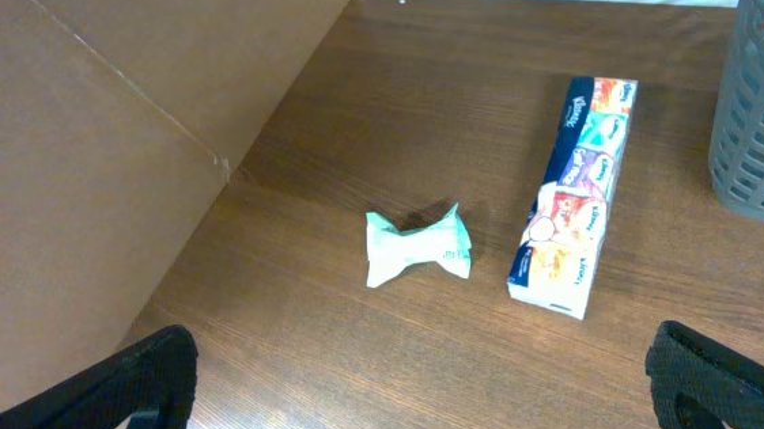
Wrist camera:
Side to side, the width of the colourful long box near 551,277 is about seven centimetres.
